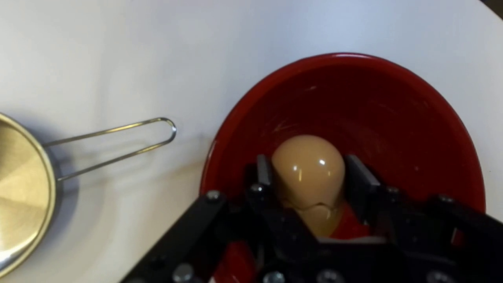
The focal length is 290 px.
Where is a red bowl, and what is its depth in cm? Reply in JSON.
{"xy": [344, 97], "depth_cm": 18.6}
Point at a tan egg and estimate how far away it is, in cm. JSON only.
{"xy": [308, 162], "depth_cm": 15.0}
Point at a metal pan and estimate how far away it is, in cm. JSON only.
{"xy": [30, 183], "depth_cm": 18.3}
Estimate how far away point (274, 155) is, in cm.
16.1
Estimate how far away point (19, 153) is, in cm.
18.1
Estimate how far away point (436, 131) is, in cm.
17.3
